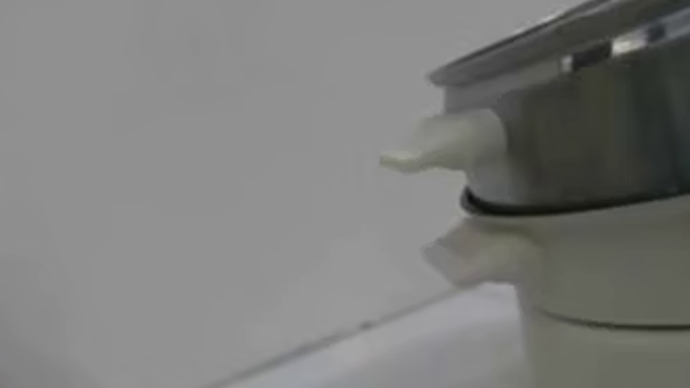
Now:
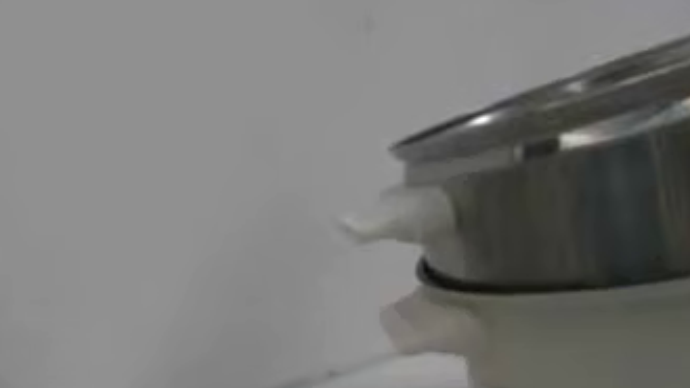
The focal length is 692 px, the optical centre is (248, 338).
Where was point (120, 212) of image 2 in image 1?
[143, 174]
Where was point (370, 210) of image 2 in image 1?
[412, 141]
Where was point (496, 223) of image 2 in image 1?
[552, 139]
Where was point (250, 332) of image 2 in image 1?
[281, 287]
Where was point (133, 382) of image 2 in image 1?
[166, 346]
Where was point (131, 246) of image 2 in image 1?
[155, 207]
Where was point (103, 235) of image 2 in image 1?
[127, 199]
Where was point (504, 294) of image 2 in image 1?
[563, 214]
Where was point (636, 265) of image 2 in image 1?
out of view
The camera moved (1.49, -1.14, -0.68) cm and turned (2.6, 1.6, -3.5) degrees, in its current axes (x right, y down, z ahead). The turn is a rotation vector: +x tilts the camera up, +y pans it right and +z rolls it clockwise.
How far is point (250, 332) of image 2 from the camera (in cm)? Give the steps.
In image 1: (281, 287)
Lens distortion: small
Without the rotation = (281, 287) rotated by (-2.6, -1.6, 3.5) degrees = (264, 320)
Parallax in x = 264 - 250 = 14 px
Pixels from centre = 264 - 248 = 16 px
Depth = (focal length * move right - pixels from centre * move ahead) / parallax = (692 * 1.49 - 16 * (-0.68)) / 14 = (1031.08 - (-10.88)) / 14 = 1041.96 / 14 = 74.4 cm
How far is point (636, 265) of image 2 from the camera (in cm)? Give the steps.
In image 1: out of view, so can't triangulate
Estimated depth: about 25.0 cm
